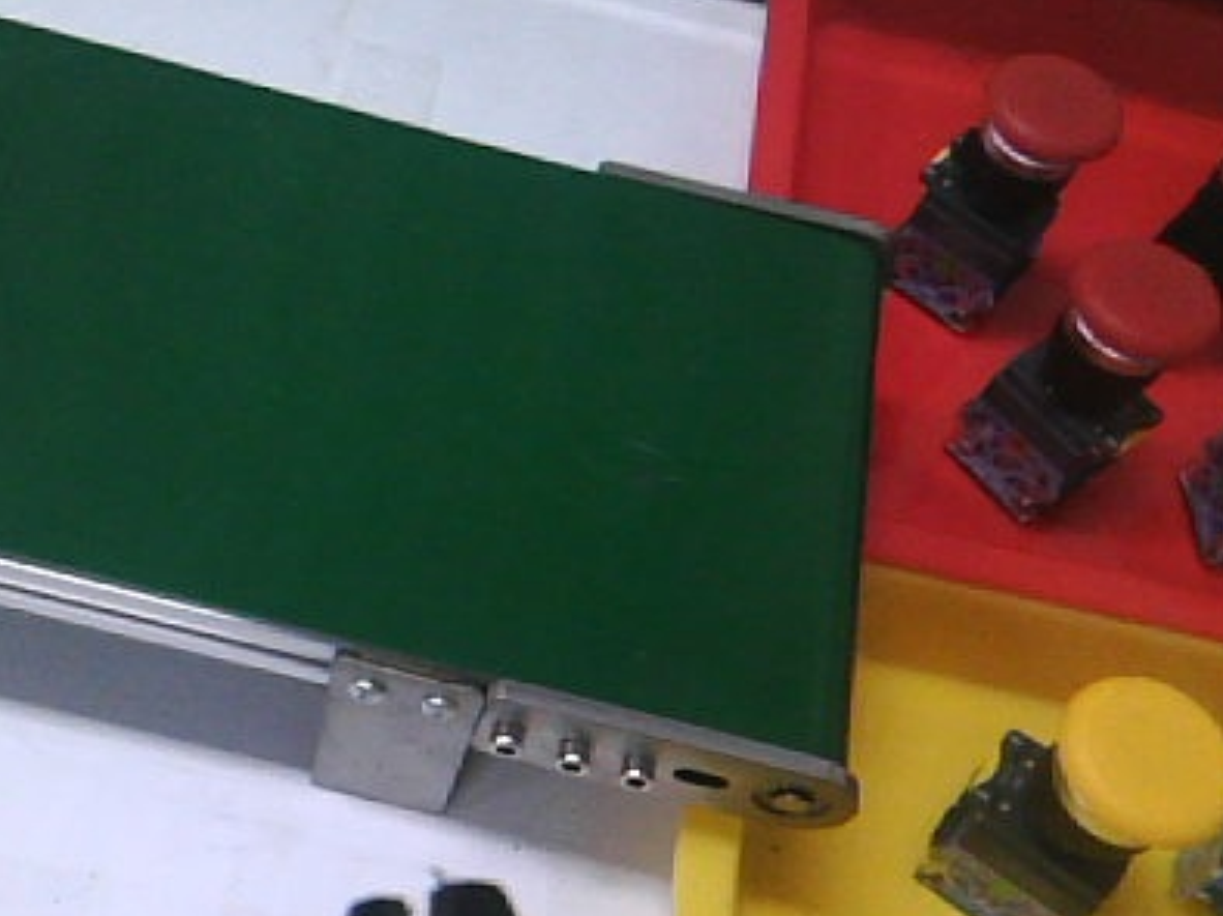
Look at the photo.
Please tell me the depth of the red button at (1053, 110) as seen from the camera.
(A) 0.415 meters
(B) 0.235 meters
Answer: (A) 0.415 meters
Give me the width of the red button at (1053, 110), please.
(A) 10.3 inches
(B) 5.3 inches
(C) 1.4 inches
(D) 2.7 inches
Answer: (C) 1.4 inches
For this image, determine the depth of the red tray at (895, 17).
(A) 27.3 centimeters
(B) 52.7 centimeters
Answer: (B) 52.7 centimeters
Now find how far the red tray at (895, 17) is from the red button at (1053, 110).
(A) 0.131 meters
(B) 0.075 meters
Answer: (A) 0.131 meters
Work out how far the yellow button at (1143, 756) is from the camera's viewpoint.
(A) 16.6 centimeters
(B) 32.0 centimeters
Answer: (B) 32.0 centimeters
